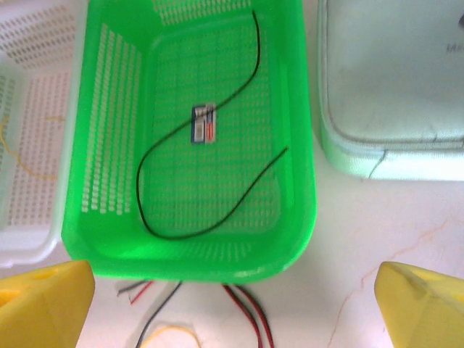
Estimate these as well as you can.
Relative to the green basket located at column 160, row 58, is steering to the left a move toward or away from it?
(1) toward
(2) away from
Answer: (1) toward
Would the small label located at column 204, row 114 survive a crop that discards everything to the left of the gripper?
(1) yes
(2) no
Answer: (2) no
